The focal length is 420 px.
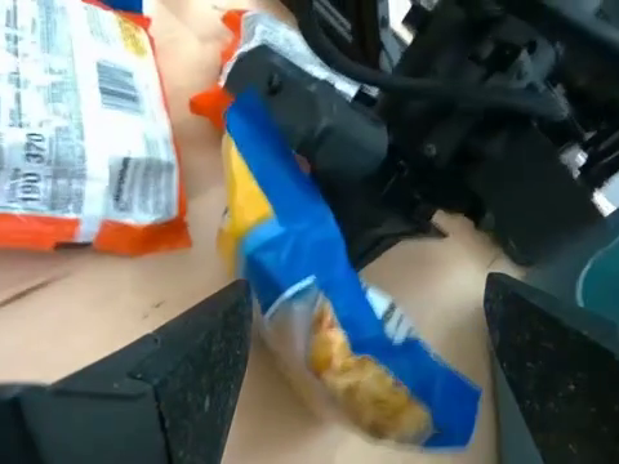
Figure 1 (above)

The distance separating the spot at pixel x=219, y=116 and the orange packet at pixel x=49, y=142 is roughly 9.3 centimetres.
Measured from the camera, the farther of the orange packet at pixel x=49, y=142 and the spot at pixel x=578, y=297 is the spot at pixel x=578, y=297.
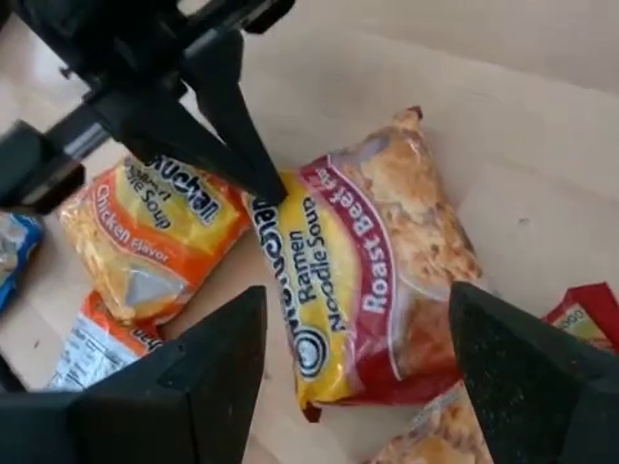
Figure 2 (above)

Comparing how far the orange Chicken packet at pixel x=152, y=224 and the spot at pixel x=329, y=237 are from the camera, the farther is the orange Chicken packet at pixel x=152, y=224.
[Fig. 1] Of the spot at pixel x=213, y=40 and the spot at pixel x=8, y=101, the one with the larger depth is the spot at pixel x=213, y=40.
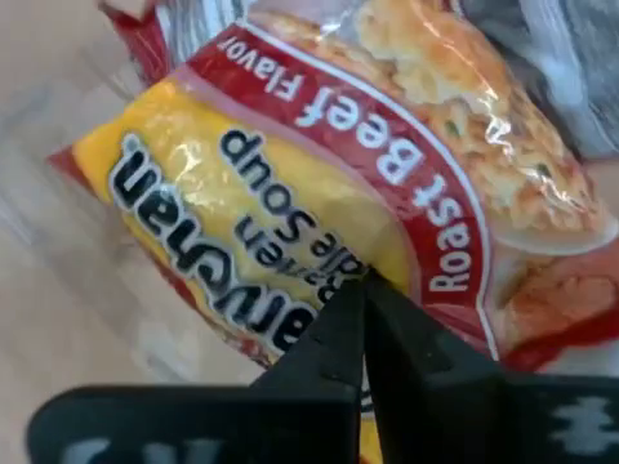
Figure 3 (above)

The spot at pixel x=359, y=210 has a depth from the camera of 9.3 centimetres.
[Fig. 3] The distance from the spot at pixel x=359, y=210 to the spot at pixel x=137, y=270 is 10.3 centimetres.
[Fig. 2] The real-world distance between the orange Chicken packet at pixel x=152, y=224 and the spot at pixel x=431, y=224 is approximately 14.8 centimetres.
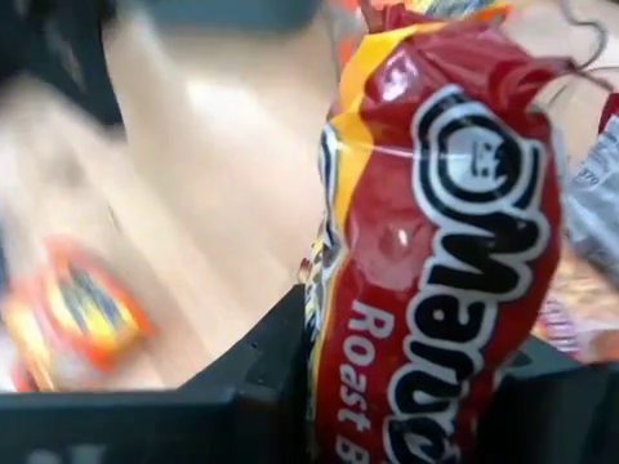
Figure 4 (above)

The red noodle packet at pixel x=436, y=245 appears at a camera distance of 5.3 centimetres.
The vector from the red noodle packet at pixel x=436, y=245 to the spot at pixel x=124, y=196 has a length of 45.4 centimetres.
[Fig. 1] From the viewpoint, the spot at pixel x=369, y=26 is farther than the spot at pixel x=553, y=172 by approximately 17.3 centimetres.
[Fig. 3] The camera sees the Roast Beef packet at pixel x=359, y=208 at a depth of 9.3 centimetres.
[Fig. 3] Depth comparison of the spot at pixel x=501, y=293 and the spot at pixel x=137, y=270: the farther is the spot at pixel x=137, y=270.
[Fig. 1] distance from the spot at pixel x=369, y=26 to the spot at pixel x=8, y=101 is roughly 25.5 centimetres
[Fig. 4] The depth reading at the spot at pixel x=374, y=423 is 6.3 centimetres.
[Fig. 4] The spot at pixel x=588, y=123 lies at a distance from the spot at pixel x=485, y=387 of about 36.5 centimetres.
